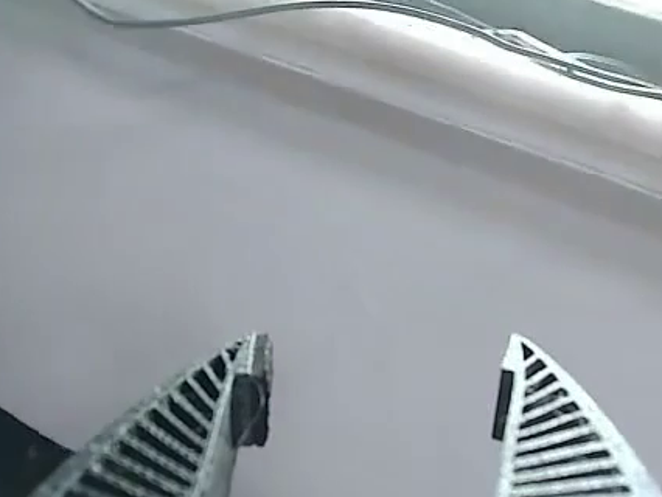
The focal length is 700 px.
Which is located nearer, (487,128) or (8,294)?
(487,128)

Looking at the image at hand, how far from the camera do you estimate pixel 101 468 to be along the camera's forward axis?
0.311 feet

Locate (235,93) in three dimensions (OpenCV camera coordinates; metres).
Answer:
(-0.044, -0.071, 0.321)

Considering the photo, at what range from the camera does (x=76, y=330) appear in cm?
38.9

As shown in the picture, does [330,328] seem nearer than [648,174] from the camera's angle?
No

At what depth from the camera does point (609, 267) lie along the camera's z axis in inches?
11.55

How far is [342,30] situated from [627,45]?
22.9 cm

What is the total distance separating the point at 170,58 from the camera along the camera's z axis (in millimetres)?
325

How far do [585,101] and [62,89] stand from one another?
0.244 m

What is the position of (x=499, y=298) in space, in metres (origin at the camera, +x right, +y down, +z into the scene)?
(0.074, 0.022, 0.311)

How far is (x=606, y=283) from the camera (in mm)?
295

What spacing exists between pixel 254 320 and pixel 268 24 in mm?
146

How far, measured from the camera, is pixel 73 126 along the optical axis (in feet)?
1.154

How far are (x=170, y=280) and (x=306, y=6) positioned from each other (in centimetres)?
15.8

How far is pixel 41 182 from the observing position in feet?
1.208

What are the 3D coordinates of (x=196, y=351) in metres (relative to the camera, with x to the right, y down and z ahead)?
(-0.071, 0.054, 0.368)

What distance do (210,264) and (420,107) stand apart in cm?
13.5

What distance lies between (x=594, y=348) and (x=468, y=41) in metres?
0.139

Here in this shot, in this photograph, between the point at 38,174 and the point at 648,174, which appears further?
the point at 38,174

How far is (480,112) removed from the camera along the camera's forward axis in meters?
0.274

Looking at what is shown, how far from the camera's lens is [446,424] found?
33.4 centimetres
